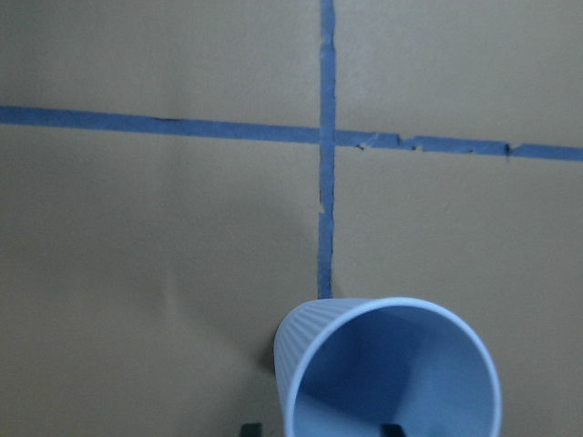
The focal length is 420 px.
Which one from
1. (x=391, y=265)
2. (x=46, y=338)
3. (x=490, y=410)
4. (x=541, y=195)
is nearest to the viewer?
(x=490, y=410)

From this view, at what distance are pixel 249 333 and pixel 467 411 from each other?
0.12 meters

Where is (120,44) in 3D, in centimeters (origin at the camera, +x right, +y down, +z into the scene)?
(-9.7, -10.0, 23.9)

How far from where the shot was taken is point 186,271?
24.0cm

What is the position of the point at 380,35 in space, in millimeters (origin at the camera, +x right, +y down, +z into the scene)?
(56, -119, 270)

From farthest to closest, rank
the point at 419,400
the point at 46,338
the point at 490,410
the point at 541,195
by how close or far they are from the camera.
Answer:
the point at 541,195
the point at 46,338
the point at 419,400
the point at 490,410

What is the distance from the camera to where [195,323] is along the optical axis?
0.24 meters

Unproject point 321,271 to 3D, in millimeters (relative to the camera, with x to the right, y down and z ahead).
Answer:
(18, 31, 256)

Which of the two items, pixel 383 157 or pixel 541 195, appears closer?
pixel 383 157

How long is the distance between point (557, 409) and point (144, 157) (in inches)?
12.25

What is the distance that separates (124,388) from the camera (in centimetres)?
23.1

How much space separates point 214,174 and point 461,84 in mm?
172

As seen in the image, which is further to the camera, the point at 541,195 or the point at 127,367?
the point at 541,195

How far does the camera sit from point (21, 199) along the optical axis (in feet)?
0.74

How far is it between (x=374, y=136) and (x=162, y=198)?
0.441ft

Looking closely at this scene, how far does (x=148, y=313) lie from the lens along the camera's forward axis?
9.26 inches

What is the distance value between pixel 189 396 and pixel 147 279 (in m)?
0.07

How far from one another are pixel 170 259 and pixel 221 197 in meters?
0.05

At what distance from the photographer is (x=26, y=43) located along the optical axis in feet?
0.75

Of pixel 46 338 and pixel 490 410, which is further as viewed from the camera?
pixel 46 338

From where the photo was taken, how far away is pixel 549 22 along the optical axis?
0.969ft

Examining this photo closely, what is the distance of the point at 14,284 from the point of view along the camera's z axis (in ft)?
0.73

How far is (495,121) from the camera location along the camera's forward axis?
28.3 centimetres
